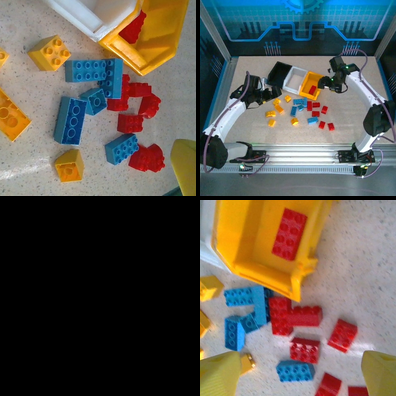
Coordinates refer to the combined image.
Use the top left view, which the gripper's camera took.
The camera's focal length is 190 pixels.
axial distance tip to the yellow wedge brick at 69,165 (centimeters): 11.4
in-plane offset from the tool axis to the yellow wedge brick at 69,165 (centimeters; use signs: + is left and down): 0.9, 15.7
